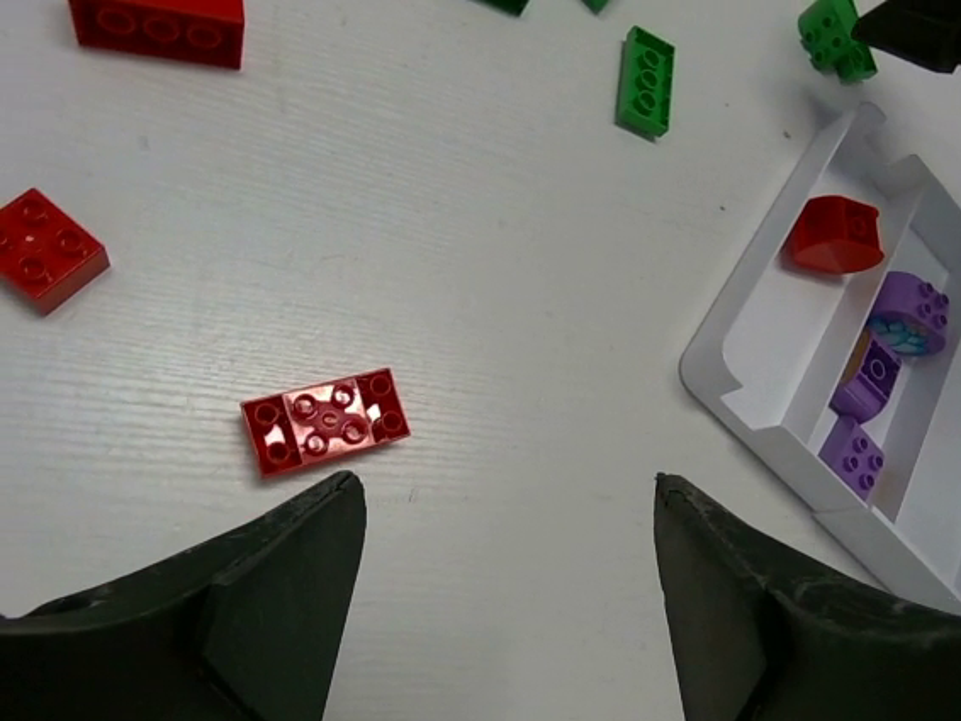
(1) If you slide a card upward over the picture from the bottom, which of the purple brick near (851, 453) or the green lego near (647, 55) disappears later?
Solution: the green lego
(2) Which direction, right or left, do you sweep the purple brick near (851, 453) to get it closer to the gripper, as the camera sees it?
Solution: left
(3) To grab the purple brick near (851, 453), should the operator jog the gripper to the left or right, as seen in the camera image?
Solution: right
